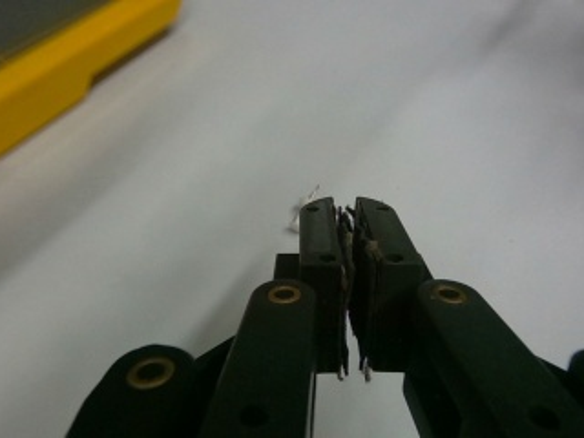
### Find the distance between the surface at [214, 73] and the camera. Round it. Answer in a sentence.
Looking through the camera, the surface at [214, 73] is about 0.21 metres away.

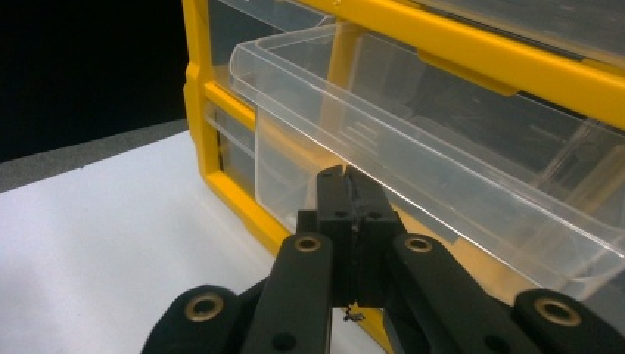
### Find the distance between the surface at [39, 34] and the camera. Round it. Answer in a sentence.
Looking through the camera, the surface at [39, 34] is about 0.81 metres away.

